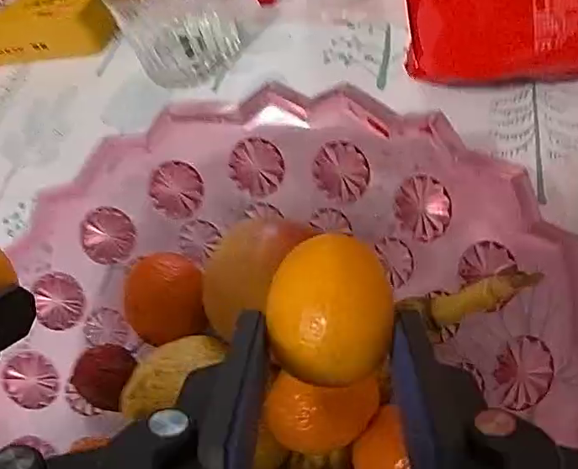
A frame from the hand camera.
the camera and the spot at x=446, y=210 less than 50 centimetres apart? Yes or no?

yes

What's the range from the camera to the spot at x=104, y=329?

24.9 centimetres from the camera.

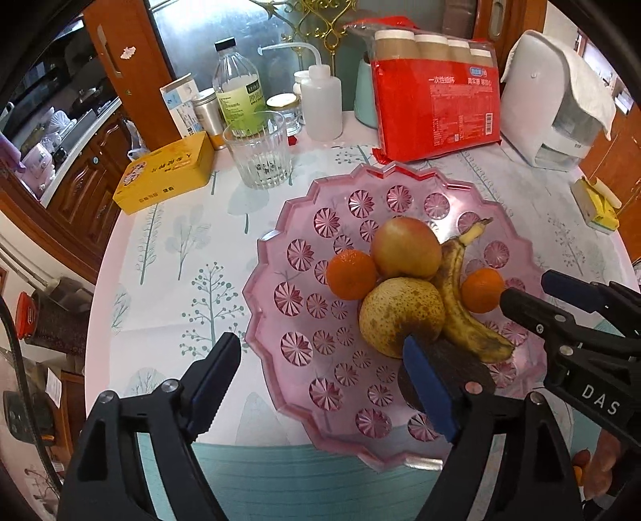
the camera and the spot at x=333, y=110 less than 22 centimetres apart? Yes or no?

no

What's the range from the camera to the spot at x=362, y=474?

17.0 centimetres from the camera.

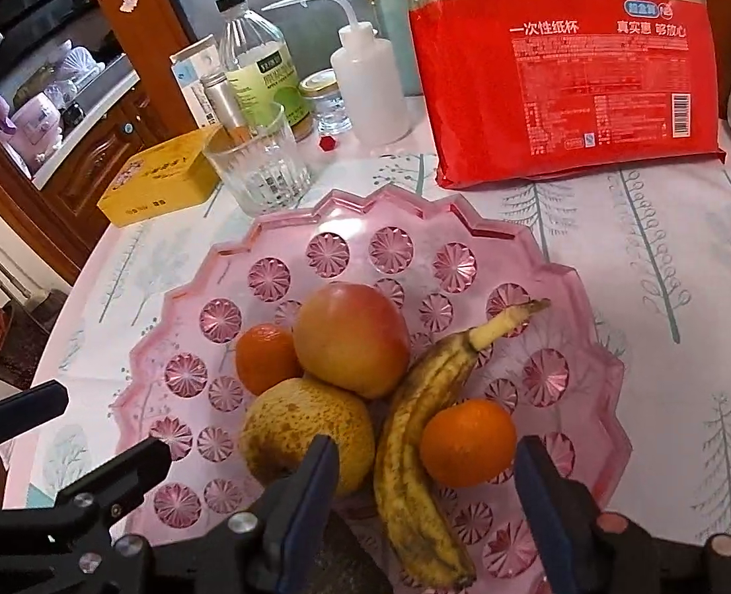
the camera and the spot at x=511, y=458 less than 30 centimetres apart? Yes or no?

yes

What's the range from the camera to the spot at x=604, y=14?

20.9 centimetres from the camera.

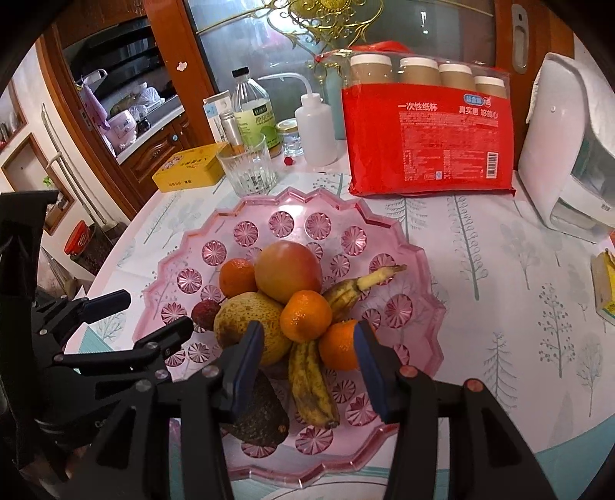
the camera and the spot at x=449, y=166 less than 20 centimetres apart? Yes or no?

no

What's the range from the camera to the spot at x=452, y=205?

29.4 centimetres from the camera.

